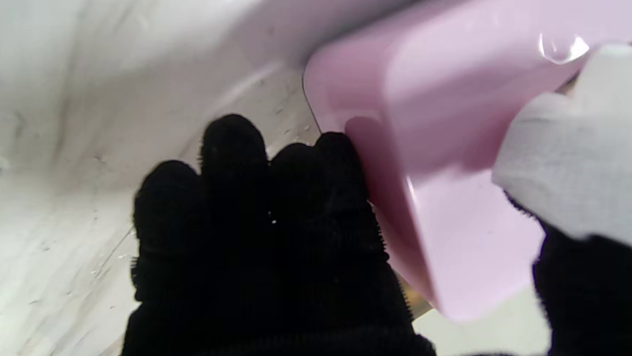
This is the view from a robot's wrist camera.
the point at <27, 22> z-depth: 7.1 cm.
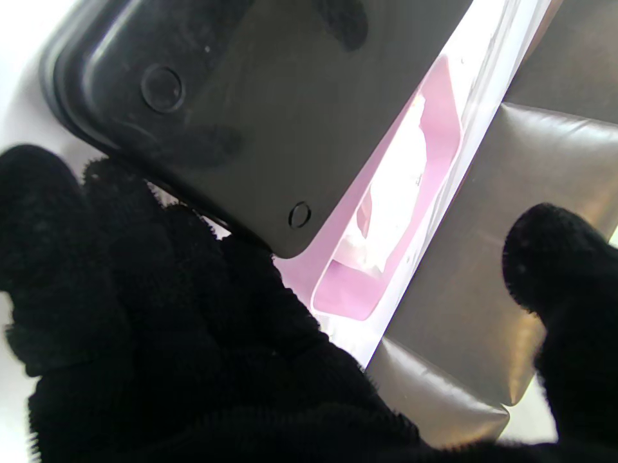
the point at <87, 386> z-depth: 5.5 cm.
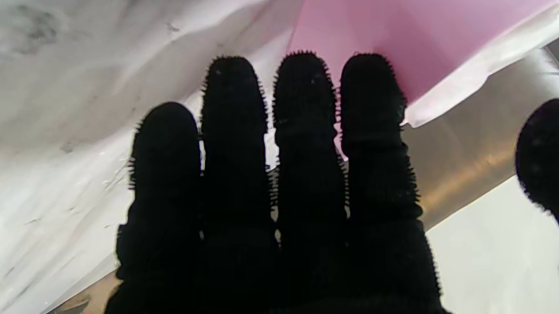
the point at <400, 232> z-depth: 9.2 cm.
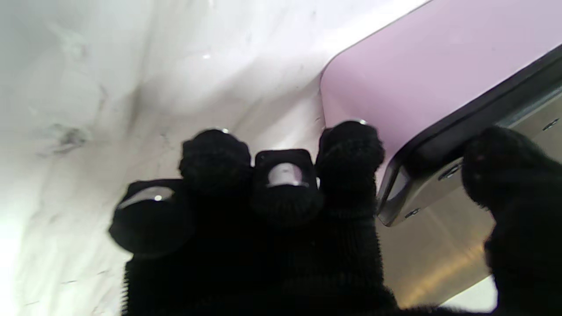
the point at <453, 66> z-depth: 9.5 cm.
